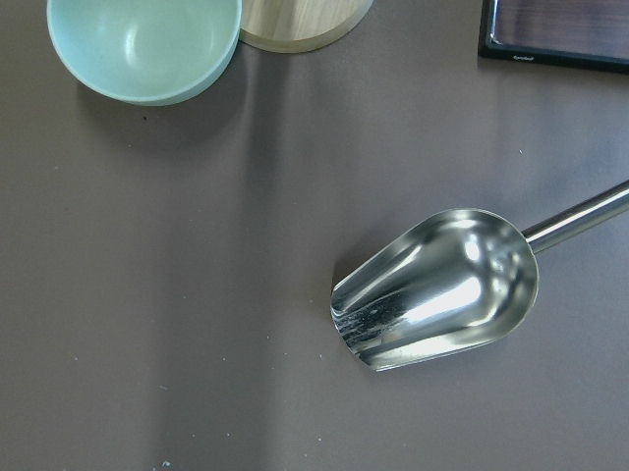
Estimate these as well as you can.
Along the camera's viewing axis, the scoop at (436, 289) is 13.0 inches out.
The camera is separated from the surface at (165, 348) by 13.8 inches.
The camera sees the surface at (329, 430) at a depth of 13.6 inches.
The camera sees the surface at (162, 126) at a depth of 14.3 inches.
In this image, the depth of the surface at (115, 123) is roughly 14.3 inches.
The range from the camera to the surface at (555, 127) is 14.2 inches.
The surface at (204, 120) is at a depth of 14.3 inches.
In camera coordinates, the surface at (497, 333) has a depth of 12.5 inches.
